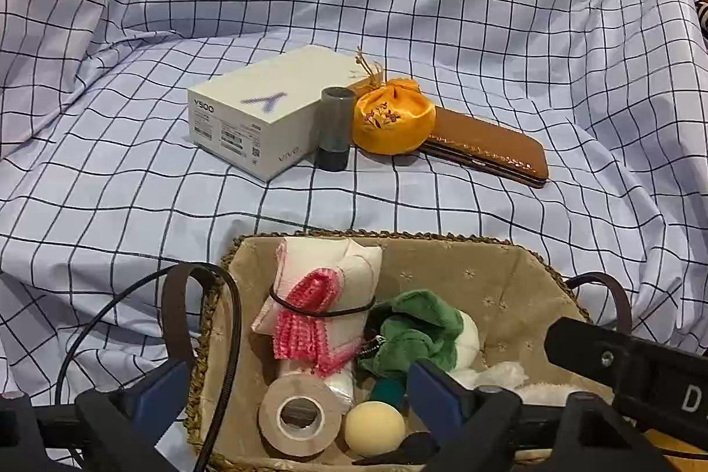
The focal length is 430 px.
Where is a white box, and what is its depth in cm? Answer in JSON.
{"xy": [250, 116], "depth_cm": 31.3}
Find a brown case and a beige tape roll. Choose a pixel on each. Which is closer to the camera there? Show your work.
Brown case: at (488, 147), depth ~ 39.3 cm
Beige tape roll: at (298, 412), depth ~ 25.7 cm
Depths: 25.7 < 39.3
Answer: beige tape roll
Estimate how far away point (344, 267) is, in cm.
26.6
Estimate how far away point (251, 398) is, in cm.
25.4
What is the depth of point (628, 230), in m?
0.357
